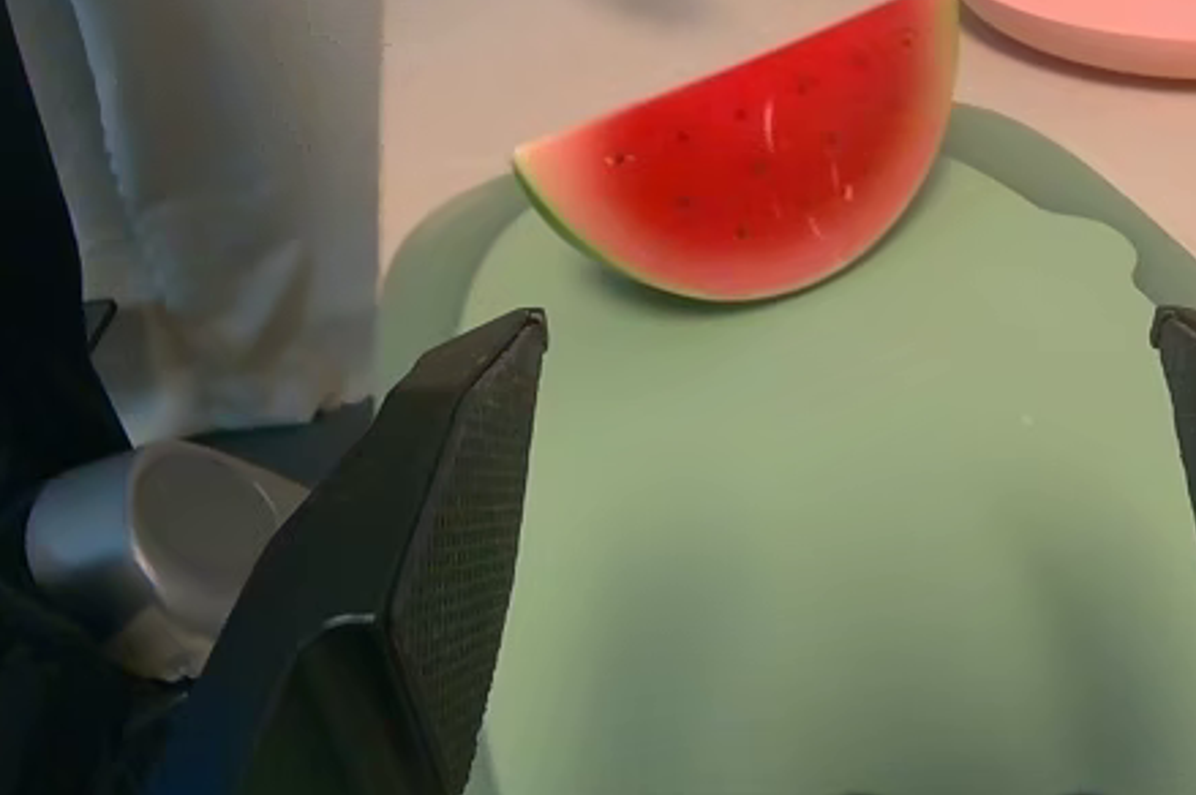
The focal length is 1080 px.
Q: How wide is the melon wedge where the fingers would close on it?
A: about 57 mm
